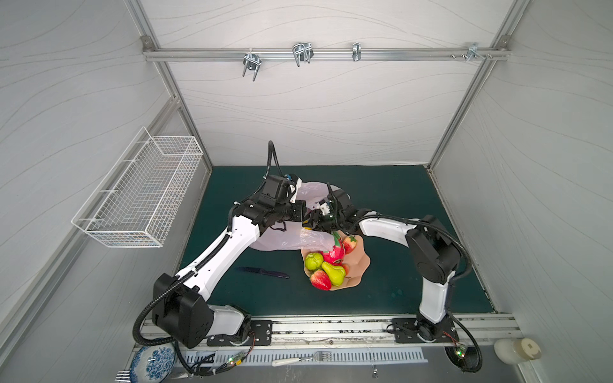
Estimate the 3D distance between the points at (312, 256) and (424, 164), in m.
0.846
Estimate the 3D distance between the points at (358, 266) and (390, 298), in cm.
15.0
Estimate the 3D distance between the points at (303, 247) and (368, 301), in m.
0.299
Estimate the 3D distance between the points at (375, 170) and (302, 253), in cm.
63.1
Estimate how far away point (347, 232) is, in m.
0.720
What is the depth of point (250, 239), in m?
0.528
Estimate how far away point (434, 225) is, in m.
0.540
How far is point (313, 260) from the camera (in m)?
0.815
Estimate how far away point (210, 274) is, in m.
0.438
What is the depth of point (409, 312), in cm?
79.4
